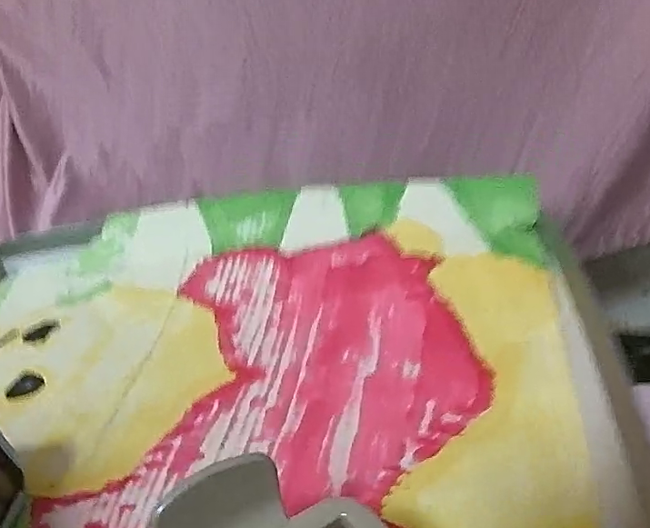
### Tell me if the spot at column 70, row 231 is nearer to the camera than 0.5 metres.
A: No
B: Yes
B

### Under 0.2 metres from the camera, the spot at column 587, row 441?
A: No
B: Yes
B

### distance the spot at column 595, row 164 and the spot at column 296, row 123
A: 1.77 metres
B: 0.47 metres
C: 3.42 metres
D: 0.91 metres
B

### how far away is the spot at column 587, row 441 from the spot at column 70, row 231
A: 0.14 metres
B: 0.31 metres
B

### At what distance from the camera does the spot at column 296, row 123 appear?
A: 0.43 metres
B: 0.87 metres
B

### Which of these is closer to the viewer: the spot at column 425, row 175 or the spot at column 524, row 308?
A: the spot at column 425, row 175
B: the spot at column 524, row 308
B

